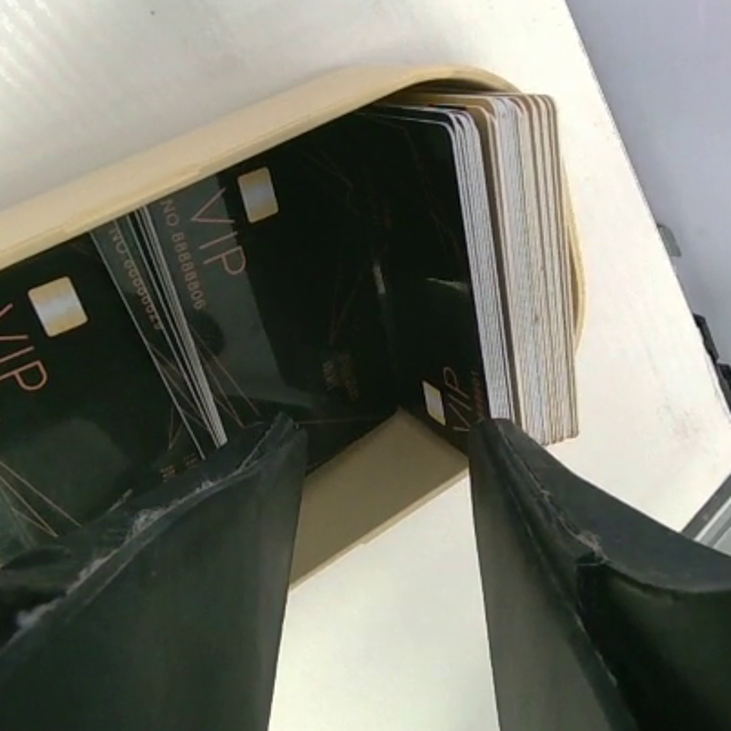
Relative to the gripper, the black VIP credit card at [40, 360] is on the left.
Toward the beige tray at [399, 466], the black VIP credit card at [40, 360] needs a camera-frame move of 75 mm right, 30 mm down and 43 mm forward.
